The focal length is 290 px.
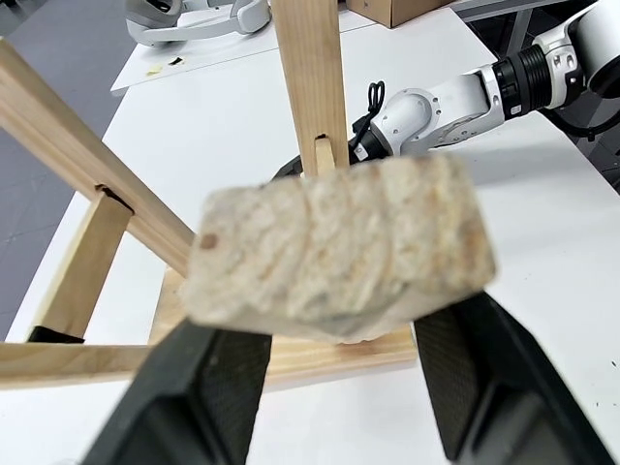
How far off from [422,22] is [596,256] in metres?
0.486

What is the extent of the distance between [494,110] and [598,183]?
0.488 feet

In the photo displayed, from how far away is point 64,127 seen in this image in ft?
0.374

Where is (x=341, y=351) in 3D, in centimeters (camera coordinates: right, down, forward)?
(1.1, 8.1, 22.9)

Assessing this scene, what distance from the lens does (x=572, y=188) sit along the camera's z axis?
1.000 ft

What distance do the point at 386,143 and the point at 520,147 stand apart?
177mm

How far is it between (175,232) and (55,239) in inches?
11.41

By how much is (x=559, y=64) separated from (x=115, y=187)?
0.336m

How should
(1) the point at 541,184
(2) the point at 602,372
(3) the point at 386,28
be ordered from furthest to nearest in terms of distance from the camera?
1. (3) the point at 386,28
2. (1) the point at 541,184
3. (2) the point at 602,372

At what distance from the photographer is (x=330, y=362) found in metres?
0.227

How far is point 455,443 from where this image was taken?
7.2 centimetres

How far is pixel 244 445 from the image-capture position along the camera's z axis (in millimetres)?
78

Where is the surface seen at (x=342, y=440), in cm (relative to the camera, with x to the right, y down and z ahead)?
(1.1, 13.9, 21.3)

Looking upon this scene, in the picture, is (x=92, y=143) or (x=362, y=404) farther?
(x=362, y=404)

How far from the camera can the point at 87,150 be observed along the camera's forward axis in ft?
0.412

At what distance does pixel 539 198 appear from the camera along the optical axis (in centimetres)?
30.2

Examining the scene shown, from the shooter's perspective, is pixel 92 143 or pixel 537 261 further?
pixel 537 261

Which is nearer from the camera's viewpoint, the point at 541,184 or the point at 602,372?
the point at 602,372

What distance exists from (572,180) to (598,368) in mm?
195

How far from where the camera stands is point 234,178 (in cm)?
38.3

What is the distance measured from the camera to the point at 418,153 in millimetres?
296

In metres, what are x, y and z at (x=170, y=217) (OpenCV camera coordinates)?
(-0.092, -0.018, 0.172)

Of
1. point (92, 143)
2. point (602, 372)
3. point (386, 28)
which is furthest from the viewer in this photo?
point (386, 28)
